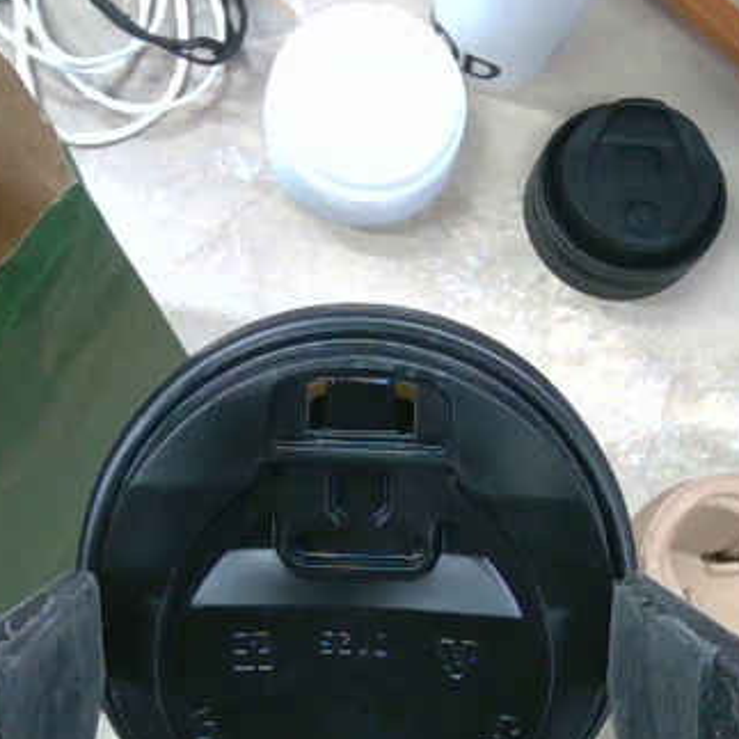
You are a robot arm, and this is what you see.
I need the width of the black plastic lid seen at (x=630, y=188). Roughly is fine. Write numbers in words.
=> Nine centimetres
